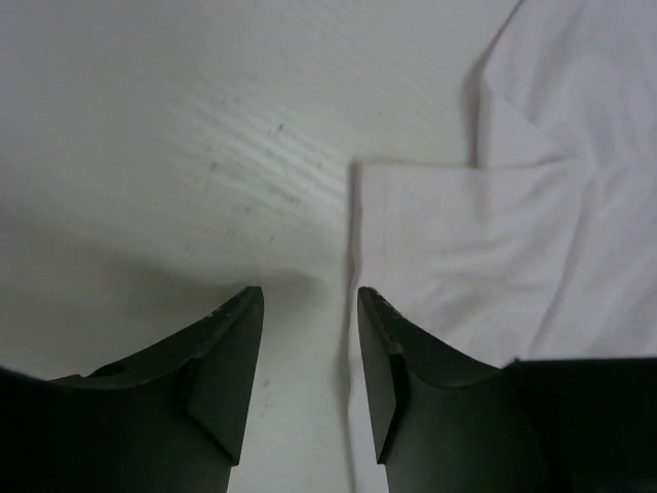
Q: How long would a straight line from point (92, 287) to point (168, 121) be (mm)? Leave out the unit.
A: 59
Q: Let me check the distance from point (224, 264) to point (125, 157). I need it in mm. Leave out the unit.
A: 49
Q: What's the camera's distance to point (168, 121) (mm)? Leave out the unit.
A: 130
Q: Does point (277, 261) fall at a range of less than 400 mm from the camera? Yes or no?
A: Yes
Q: Distance of point (379, 478) relative to point (277, 261) (mm)? Leave out the unit.
A: 134
Q: Camera distance of point (613, 136) (mm)? Leave out the unit.
A: 251
Q: Check whether the distance from the camera to point (125, 157) is below 230 mm. Yes or no?
A: Yes
Q: Between point (379, 478) and point (224, 264), which is further from where the shot was taken?
A: point (379, 478)
